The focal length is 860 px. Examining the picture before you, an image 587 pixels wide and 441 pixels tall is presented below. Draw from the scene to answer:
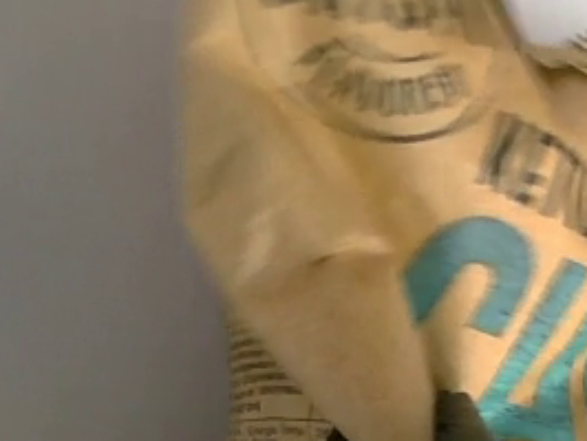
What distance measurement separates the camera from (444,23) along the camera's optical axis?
0.448 ft

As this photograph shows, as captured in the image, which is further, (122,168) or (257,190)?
(122,168)

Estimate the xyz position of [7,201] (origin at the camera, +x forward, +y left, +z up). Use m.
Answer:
(0.173, 0.053, 0.003)

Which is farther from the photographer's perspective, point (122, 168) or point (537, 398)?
point (122, 168)

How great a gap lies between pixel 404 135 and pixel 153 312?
8.5cm

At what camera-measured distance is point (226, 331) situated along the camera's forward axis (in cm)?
20.5

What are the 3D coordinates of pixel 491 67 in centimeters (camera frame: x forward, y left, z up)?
(14.1, -3.2, 2.5)

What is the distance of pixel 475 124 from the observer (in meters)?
0.14

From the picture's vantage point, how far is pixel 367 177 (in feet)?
0.42

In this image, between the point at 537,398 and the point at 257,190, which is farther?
the point at 537,398

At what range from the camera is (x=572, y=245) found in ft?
0.48

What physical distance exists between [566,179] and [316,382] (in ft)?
0.20

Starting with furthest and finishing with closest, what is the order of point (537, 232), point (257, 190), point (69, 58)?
point (69, 58) > point (537, 232) > point (257, 190)

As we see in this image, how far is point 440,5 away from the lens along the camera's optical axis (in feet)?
0.45

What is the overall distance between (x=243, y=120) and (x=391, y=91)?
0.02 meters

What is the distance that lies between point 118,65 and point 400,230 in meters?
0.08

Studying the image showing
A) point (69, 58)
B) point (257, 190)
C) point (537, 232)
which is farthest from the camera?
point (69, 58)

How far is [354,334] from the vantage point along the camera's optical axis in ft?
0.38

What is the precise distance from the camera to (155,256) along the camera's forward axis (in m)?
0.19

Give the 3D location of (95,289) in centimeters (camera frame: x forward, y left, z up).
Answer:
(18.6, 4.0, -1.5)

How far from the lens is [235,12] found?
12.6cm

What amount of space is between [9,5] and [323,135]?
7.3cm
